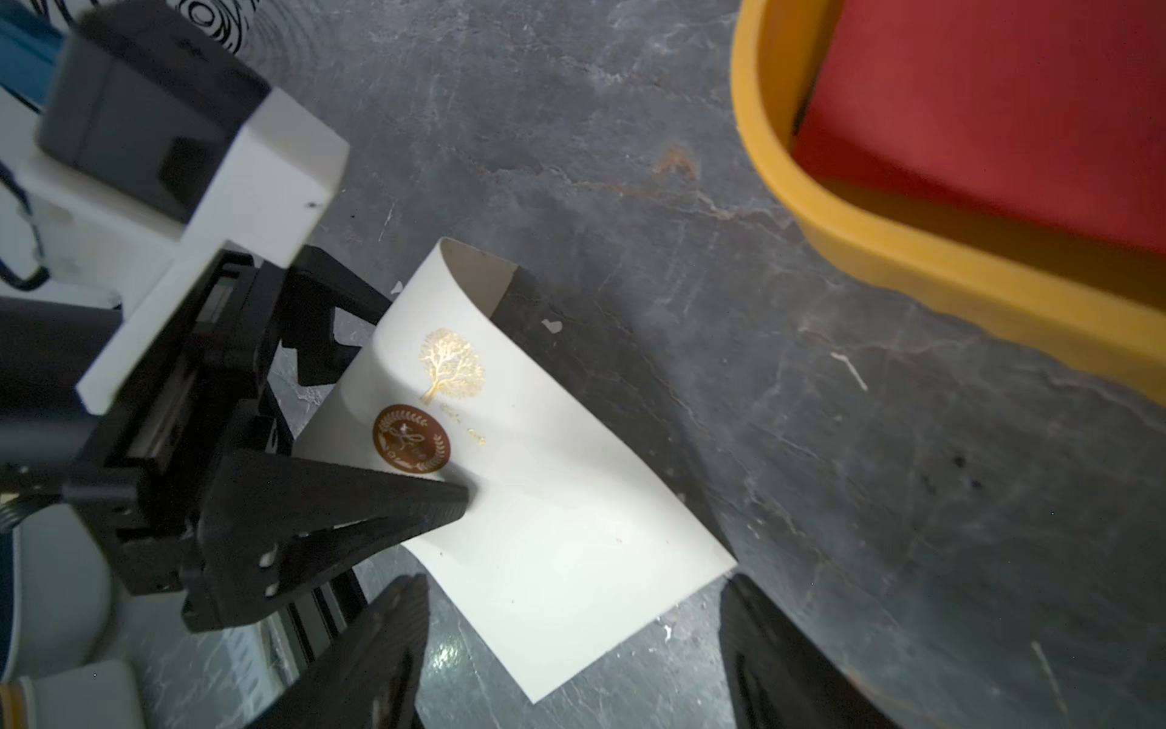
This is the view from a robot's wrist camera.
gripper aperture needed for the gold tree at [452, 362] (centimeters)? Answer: 2.1 centimeters
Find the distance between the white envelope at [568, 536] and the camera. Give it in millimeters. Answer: 155 millimeters
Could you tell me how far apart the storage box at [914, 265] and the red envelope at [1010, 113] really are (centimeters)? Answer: 6.0 centimeters
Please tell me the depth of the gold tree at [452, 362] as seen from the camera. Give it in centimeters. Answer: 14.6 centimeters
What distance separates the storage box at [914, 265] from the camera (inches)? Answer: 3.0 inches
